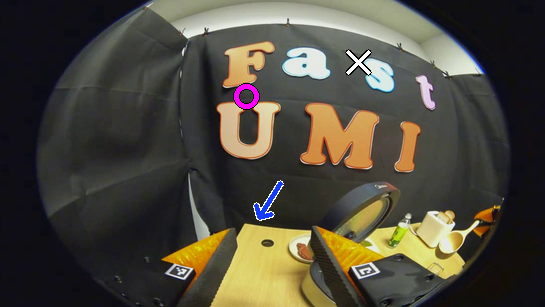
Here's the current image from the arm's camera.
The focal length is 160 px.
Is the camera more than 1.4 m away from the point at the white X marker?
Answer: no
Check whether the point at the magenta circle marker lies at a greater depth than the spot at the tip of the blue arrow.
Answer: no
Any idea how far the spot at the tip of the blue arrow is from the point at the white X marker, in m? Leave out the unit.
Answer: 1.136
